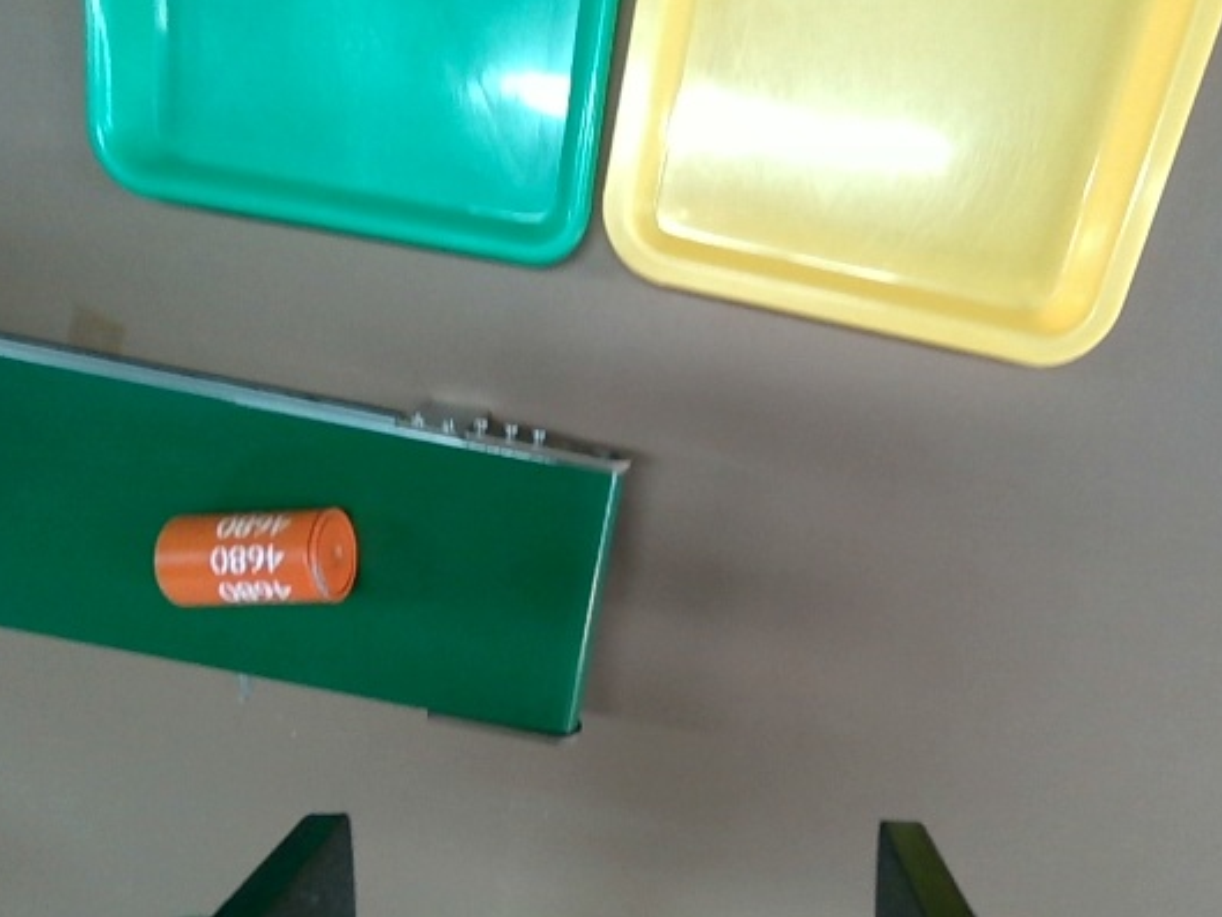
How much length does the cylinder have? Somewhere around 95 millimeters.
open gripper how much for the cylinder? 44 millimeters wide.
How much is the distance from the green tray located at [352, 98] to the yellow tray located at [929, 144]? Estimated: 296 millimeters.
